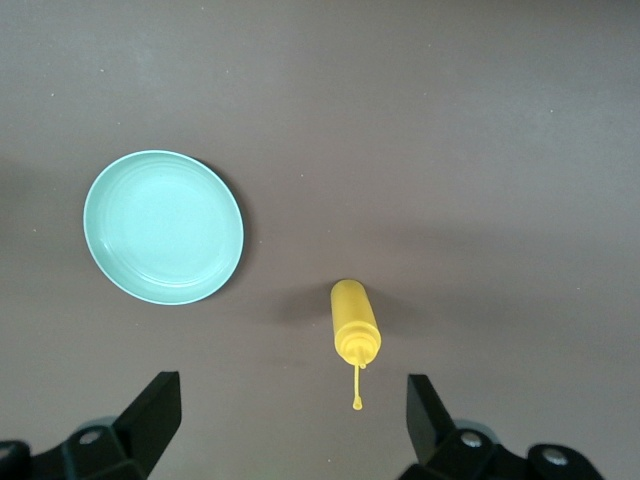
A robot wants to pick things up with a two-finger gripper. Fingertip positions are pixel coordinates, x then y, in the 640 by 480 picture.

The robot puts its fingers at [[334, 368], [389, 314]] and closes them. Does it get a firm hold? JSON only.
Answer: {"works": true}

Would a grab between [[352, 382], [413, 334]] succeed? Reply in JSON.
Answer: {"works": false, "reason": "misses"}

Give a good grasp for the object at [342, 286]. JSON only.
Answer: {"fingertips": [[325, 344], [390, 333]]}

